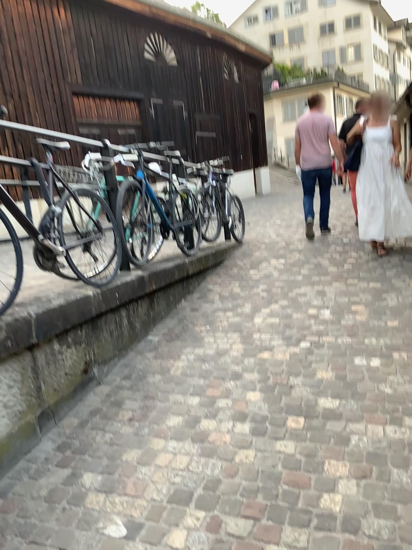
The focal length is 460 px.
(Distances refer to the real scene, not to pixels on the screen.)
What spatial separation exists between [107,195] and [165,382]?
136cm

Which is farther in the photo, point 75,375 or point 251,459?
point 75,375

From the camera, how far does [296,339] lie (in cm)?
323

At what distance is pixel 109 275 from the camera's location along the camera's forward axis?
3209 millimetres

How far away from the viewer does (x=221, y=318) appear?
12.4 feet

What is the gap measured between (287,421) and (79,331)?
4.45 feet

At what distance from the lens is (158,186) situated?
437 cm

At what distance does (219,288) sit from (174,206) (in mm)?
1000

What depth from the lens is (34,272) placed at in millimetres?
3551

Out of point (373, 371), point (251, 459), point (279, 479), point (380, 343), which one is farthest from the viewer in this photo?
point (380, 343)

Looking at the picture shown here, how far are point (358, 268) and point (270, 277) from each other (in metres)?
0.89

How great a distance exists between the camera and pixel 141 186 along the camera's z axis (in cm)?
386

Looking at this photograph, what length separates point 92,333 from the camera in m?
2.97

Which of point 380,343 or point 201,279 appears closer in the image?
point 380,343

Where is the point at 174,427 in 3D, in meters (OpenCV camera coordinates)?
(-0.17, 0.81, 2.41)

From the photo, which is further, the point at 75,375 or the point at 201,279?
the point at 201,279

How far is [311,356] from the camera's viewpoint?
2961mm

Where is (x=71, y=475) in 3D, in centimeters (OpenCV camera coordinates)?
(-64, 95, 215)

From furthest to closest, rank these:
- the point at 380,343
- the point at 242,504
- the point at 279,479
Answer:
1. the point at 380,343
2. the point at 279,479
3. the point at 242,504

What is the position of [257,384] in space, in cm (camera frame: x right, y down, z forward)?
(30, 66, 271)

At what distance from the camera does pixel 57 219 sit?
2646mm

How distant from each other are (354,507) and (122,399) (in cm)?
145

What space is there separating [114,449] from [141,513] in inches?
19.6
